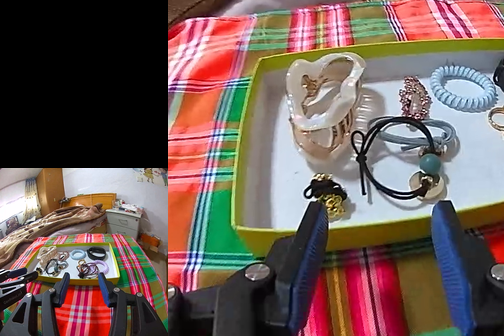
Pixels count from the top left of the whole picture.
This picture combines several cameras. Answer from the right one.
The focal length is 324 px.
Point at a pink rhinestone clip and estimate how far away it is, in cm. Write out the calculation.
Location: (416, 94)
Endpoints: (398, 94), (431, 100)
Span in the image = √((431 − 398)² + (100 − 94)²) = 34 px
Physical span ≈ 2.5 cm
Distance from the camera = focal length × physical span / span in the image = 324 × 2.5 / 34 = 23.8 cm
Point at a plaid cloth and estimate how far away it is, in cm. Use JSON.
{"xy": [373, 333], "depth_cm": 13.6}
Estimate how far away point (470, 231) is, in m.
0.18
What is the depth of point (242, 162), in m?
0.17
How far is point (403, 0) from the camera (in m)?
0.38
